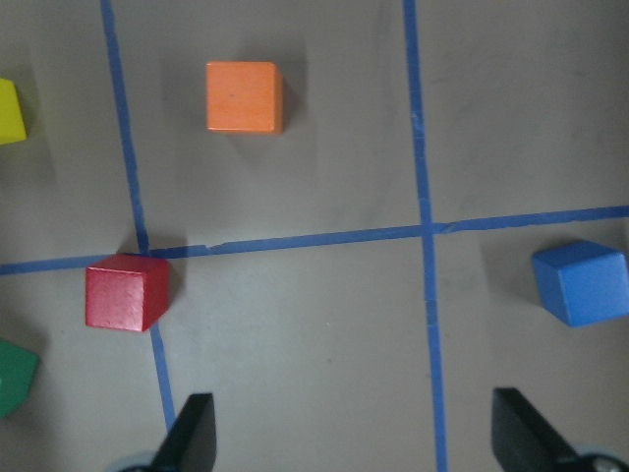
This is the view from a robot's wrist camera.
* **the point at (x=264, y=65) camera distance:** 324 millimeters
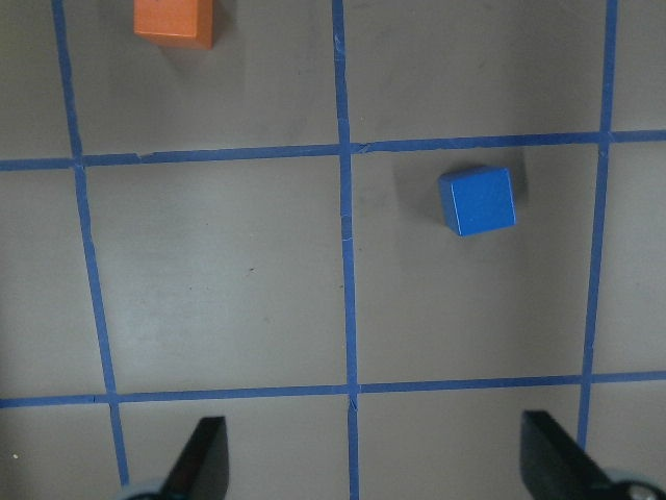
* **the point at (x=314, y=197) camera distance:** 453 millimeters
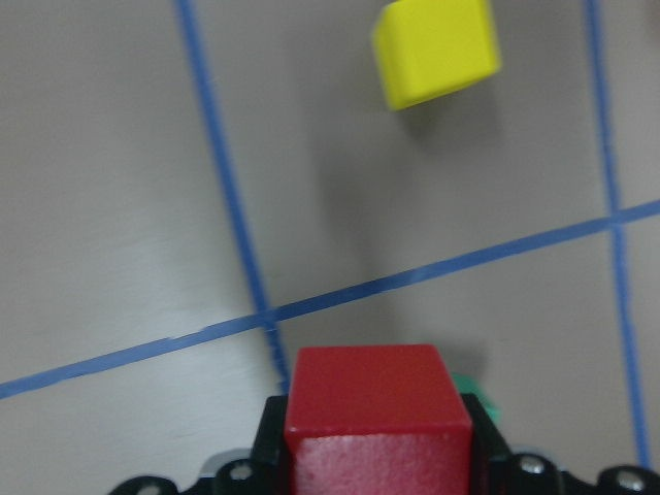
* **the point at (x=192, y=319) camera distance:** 313 millimeters
